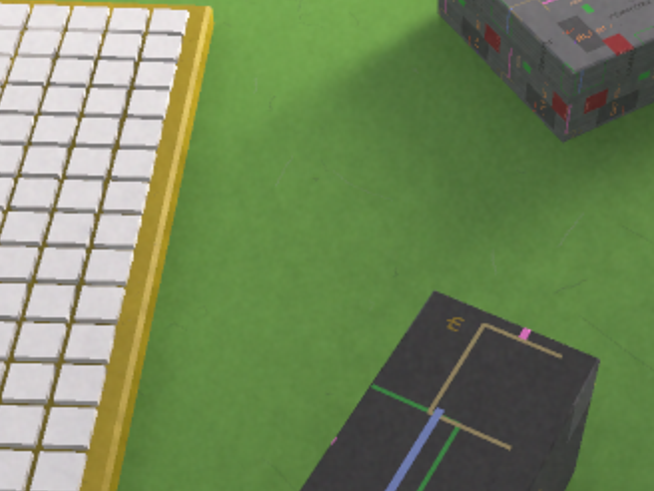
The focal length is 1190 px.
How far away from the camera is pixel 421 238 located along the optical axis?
1.671 feet

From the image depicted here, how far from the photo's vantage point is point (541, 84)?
0.541 metres

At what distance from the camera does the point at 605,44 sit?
52.3cm

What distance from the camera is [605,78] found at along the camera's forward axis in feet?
1.727

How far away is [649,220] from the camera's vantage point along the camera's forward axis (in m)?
0.510

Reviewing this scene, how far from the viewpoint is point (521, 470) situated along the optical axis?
34.9 centimetres

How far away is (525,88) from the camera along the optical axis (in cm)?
55.5
